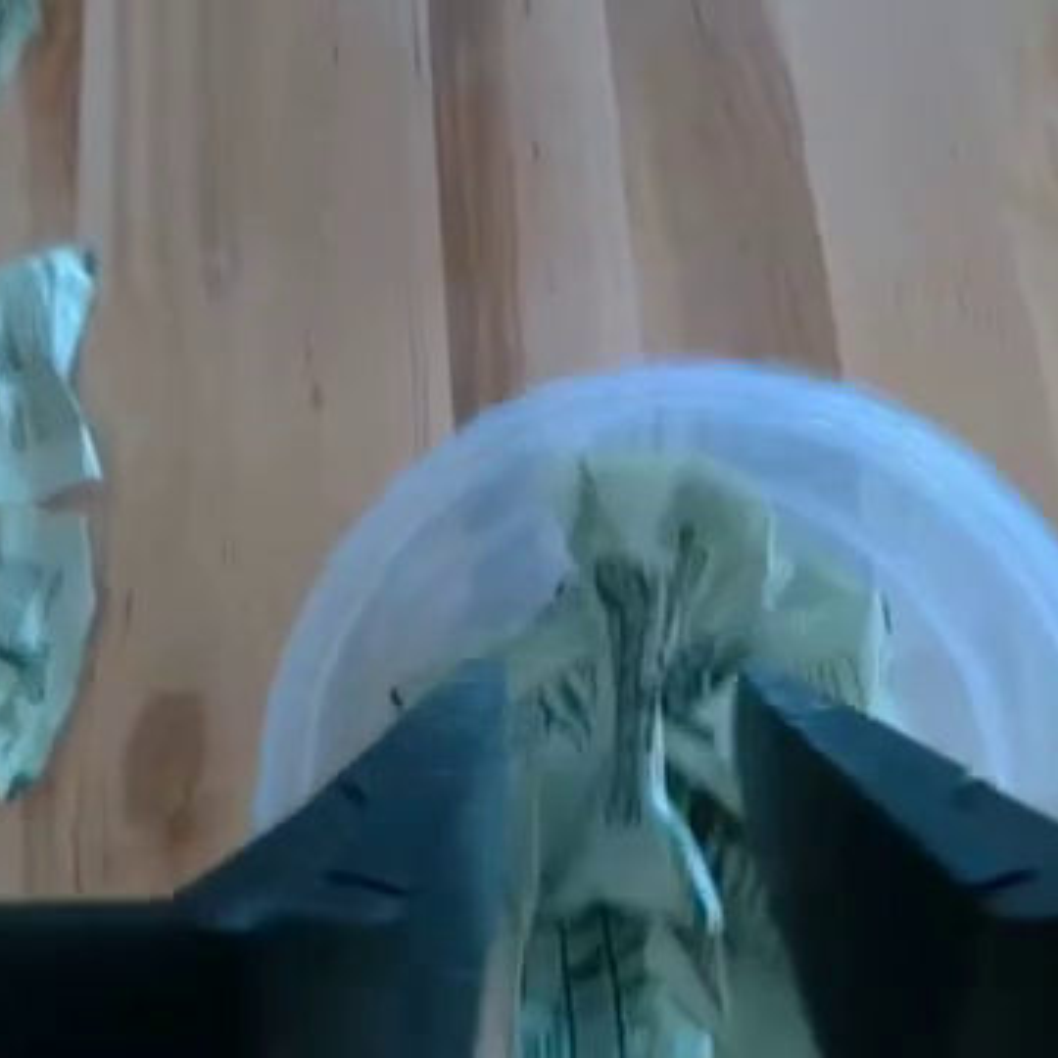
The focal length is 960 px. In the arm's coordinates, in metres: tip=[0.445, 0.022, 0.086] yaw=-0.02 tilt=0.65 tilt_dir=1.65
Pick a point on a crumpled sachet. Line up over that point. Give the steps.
Crumpled sachet: at (633, 636)
Going straight down, the gripper lands at: (631, 710)
Error right in the image ≈ 0.000 m
Error up in the image ≈ 0.009 m
Image right, in the arm's axes = (cos(yaw), sin(yaw)) = (cos(-0.02), sin(-0.02)) = (1.000, -0.020)
Image up, in the arm's axes = (-sin(yaw), cos(yaw)) = (0.020, 1.000)
Move = error right × image right + error up × image up = 0.000 × (1.000, -0.020) + 0.009 × (0.020, 1.000) = (0.000, 0.009) m
Target = tip + move = (0.445, 0.022) + (0.000, 0.009) = (0.445, 0.031) m
Distance to move = √(0.000² + 0.009²) = 0.009 m
Lined up to begin with (within 0.02 m)? 0.009 < 0.02, so yes
